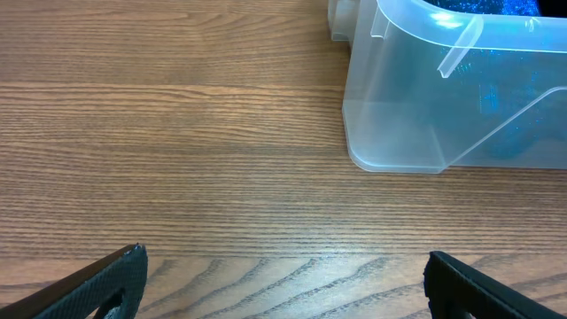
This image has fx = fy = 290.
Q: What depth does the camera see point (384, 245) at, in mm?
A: That's 198 mm.
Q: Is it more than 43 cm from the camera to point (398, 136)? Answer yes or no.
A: no
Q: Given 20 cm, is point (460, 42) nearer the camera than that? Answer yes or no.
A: yes
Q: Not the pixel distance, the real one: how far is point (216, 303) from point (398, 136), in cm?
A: 15.5 cm
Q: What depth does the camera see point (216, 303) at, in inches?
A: The camera is 6.8 in from point (216, 303).
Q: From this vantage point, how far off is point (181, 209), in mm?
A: 205 mm or so.
